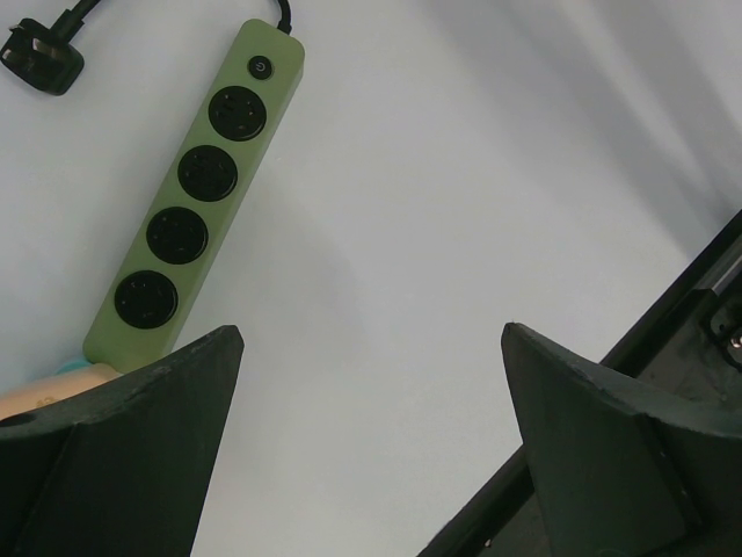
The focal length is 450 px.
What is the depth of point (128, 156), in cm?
30.8
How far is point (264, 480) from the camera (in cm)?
32.8
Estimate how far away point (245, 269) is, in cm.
32.6
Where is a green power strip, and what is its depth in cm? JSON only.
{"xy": [151, 298], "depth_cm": 28.8}
